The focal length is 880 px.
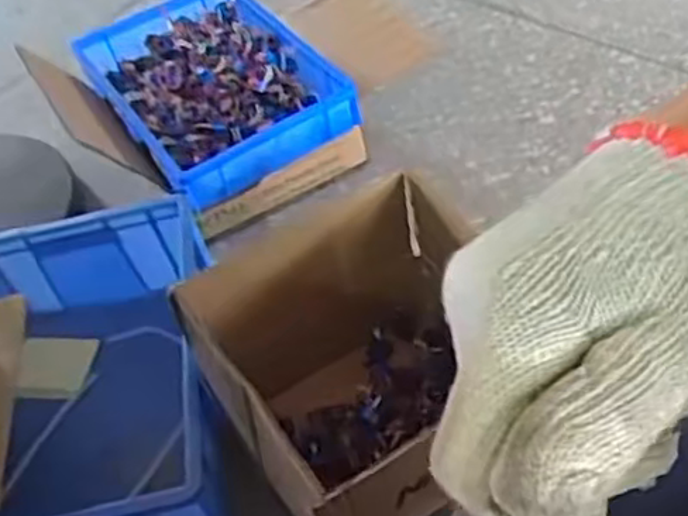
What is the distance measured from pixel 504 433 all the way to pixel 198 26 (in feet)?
4.380

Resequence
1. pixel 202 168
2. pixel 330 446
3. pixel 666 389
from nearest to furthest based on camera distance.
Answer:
pixel 666 389 < pixel 330 446 < pixel 202 168

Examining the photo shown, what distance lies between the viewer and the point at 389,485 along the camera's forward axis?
81.6cm

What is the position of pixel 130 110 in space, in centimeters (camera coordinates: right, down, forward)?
(-31.5, -22.0, 139.0)

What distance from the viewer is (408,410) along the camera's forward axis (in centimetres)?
107.3

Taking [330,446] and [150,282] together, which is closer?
[330,446]

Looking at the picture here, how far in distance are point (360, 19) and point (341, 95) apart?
330 mm

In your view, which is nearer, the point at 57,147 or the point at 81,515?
the point at 81,515

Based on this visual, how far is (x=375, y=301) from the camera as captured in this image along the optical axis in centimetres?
117.6

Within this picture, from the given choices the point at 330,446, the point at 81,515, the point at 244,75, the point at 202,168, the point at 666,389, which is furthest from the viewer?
the point at 244,75

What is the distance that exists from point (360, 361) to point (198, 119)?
1.429ft

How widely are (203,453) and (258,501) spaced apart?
0.332 ft

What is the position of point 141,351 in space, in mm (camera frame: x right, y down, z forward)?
(-273, 129, 1251)

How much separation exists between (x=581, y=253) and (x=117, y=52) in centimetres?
134.8

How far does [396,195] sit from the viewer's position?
1.048 m

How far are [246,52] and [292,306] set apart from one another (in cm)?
50.0

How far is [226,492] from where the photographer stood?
3.479ft

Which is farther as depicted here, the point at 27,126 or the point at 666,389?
the point at 27,126

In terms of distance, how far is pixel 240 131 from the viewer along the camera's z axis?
1.299 m

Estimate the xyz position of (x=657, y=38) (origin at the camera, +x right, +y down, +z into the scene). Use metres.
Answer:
(0.564, -0.397, 1.535)

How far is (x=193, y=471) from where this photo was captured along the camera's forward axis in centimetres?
104.5

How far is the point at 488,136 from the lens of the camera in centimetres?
147.0

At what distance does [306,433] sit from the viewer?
1080mm
